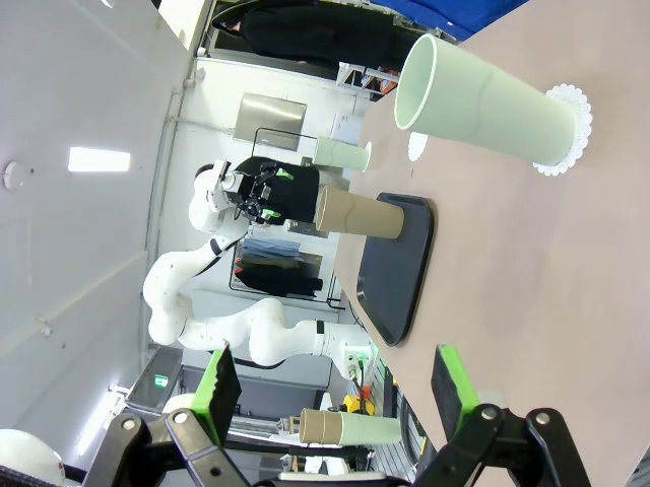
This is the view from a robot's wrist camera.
<question>Is the point at [118, 83] nearer to the camera than the mint cup near [477, 107], or the other way round?</question>
<answer>the mint cup near [477, 107]</answer>
<question>How much distance separates the camera from the point at [48, 68]?</question>
<answer>148.9 centimetres</answer>
<question>How distant is the mint cup near [477, 107] from the point at [461, 241]?</question>
<answer>24.4 centimetres</answer>
<question>What's the z-distance of the point at [461, 241] from the camera?</question>
<answer>47.1 centimetres</answer>
